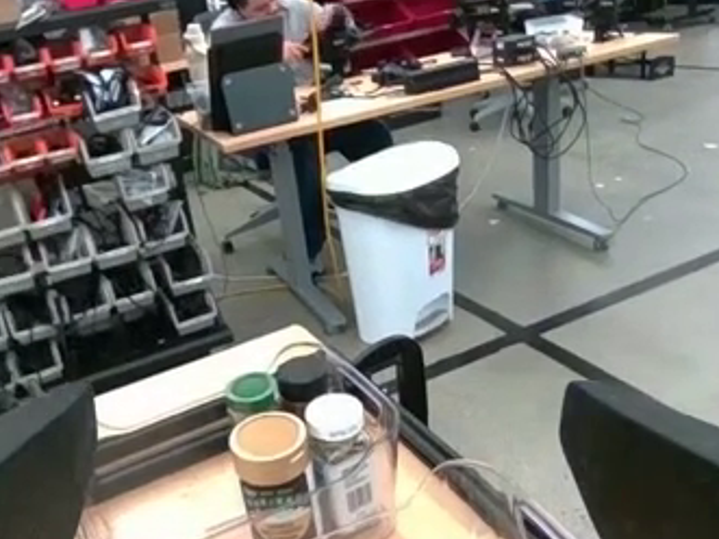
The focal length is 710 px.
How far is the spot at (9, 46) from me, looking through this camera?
about 1.96 m
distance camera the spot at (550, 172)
about 3.14 m
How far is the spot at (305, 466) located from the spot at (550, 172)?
about 2.81 m
